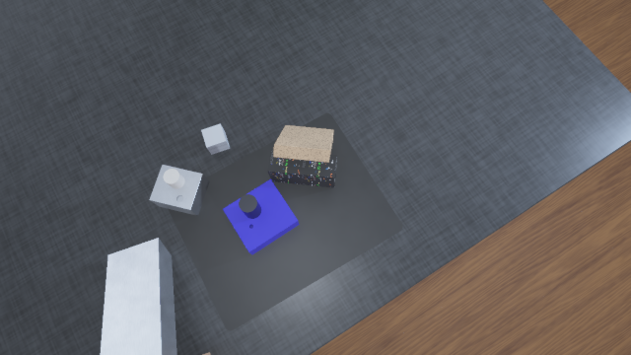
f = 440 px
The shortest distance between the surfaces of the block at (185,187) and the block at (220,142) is 4.6 cm.
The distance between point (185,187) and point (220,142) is 9.3 cm.
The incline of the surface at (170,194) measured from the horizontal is 0 degrees.
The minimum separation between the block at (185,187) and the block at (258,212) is 4.4 cm.
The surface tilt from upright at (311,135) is 39 degrees.
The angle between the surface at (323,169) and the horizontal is 0 degrees.
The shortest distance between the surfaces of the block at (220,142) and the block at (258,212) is 9.6 cm.
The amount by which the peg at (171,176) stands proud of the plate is 2.7 cm.
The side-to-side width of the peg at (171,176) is 2.4 cm.
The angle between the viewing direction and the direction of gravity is 17 degrees.
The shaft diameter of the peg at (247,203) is 2.7 cm.
